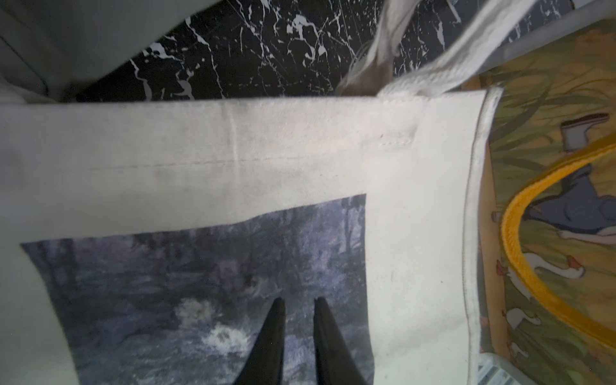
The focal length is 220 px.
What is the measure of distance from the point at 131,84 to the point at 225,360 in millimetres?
180

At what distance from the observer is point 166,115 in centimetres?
9.0

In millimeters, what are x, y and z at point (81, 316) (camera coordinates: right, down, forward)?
(-101, 55, 99)

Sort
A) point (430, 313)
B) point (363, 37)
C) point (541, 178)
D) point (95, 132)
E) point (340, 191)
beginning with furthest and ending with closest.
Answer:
1. point (363, 37)
2. point (541, 178)
3. point (430, 313)
4. point (340, 191)
5. point (95, 132)

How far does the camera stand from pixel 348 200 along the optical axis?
0.121 m

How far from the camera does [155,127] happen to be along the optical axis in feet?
0.296

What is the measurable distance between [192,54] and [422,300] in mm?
236

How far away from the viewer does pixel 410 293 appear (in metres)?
0.143

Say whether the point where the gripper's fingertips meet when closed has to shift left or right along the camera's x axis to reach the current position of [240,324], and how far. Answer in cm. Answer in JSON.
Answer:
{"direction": "left", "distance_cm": 3.7}

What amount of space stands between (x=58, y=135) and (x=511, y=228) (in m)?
0.272

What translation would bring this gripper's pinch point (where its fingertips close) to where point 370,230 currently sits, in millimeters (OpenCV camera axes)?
(41, -27, 33)

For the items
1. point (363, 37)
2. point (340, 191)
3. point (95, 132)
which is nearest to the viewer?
point (95, 132)

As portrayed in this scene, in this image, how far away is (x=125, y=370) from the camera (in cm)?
11.0

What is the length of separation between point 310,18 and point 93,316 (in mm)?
253

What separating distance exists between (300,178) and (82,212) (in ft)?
0.311

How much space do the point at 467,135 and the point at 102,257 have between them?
0.220 m

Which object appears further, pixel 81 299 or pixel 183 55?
pixel 183 55

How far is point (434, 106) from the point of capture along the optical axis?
0.411 ft

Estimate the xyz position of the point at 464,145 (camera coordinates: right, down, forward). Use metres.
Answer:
(0.113, -0.027, 0.148)

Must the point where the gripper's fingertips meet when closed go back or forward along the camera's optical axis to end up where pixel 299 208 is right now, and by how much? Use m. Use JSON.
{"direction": "forward", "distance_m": 0.022}

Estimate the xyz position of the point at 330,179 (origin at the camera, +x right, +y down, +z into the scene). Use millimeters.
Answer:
(16, -4, 116)

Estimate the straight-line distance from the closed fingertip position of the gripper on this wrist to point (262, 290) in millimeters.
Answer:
42

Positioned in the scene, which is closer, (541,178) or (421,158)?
(421,158)

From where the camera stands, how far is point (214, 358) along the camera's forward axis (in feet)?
0.421

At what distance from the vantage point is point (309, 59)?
0.200 metres

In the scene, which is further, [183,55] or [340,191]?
[183,55]

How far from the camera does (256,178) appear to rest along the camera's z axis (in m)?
0.108
